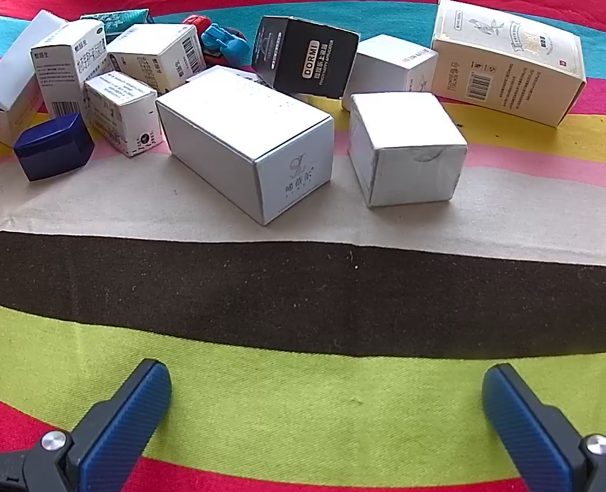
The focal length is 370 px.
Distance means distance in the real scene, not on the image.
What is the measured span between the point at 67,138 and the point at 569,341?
28.5cm

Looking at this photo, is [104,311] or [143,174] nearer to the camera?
[104,311]

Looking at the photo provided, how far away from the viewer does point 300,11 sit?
0.878 feet

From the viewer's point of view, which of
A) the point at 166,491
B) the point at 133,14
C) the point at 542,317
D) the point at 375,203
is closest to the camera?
the point at 166,491

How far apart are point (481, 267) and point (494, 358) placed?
41mm

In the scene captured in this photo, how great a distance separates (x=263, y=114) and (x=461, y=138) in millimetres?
85

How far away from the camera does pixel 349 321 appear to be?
5.26 inches

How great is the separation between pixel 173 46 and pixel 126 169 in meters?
0.101

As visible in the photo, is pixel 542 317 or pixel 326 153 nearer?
pixel 542 317

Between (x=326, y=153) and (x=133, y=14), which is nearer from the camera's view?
(x=326, y=153)

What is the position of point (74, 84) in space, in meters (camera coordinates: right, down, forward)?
(-0.160, -0.113, 0.205)

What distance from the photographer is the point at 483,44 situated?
0.183m

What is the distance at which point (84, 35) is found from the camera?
193 mm

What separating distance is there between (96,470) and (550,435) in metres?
0.110

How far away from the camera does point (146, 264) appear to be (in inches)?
6.10

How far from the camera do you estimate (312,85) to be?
0.625 feet

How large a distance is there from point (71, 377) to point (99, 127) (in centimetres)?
17.1

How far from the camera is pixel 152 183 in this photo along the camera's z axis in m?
0.187

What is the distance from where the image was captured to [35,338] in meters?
0.132

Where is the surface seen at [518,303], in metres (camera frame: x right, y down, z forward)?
(0.088, 0.023, 0.132)

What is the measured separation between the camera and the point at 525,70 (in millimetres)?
177

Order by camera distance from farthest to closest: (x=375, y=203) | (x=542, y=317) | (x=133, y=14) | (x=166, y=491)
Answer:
(x=133, y=14)
(x=375, y=203)
(x=542, y=317)
(x=166, y=491)

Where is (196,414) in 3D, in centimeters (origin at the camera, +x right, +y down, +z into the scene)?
(-3.8, 5.7, 11.5)
